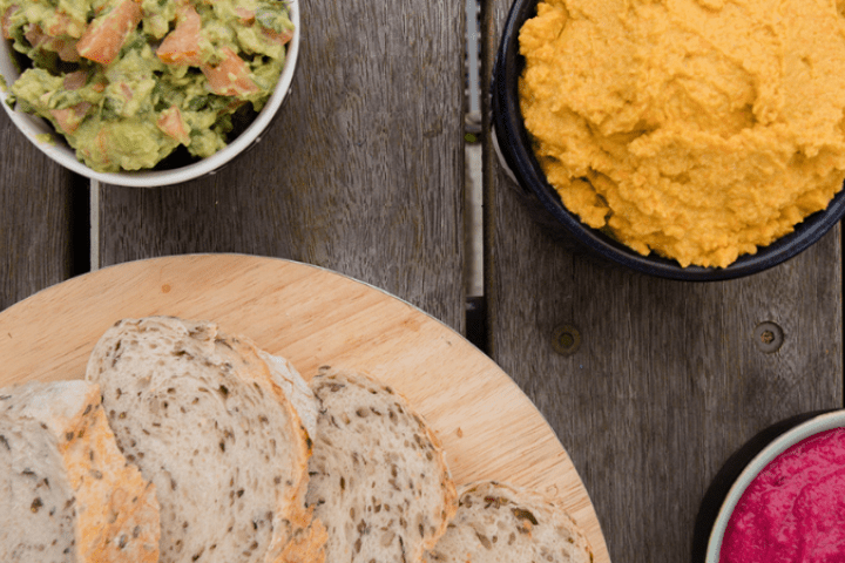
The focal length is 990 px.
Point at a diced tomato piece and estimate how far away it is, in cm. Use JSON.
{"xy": [230, 75], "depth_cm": 35.0}
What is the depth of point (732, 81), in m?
0.354
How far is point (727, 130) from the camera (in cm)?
35.9
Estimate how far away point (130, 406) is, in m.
0.412
